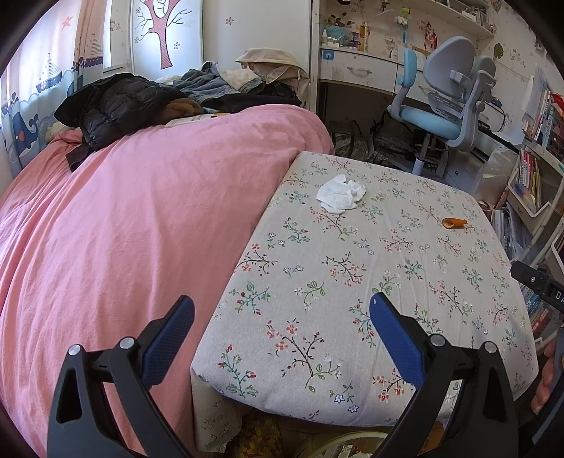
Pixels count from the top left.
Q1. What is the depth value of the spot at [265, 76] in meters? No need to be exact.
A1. 0.83 m.

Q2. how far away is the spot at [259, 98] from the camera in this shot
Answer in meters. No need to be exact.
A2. 0.72 m.

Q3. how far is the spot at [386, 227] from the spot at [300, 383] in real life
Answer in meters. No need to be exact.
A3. 0.26 m.

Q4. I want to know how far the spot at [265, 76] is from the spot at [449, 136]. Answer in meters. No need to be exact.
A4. 0.87 m.

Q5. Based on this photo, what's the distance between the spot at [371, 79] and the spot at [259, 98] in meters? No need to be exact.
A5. 0.64 m.

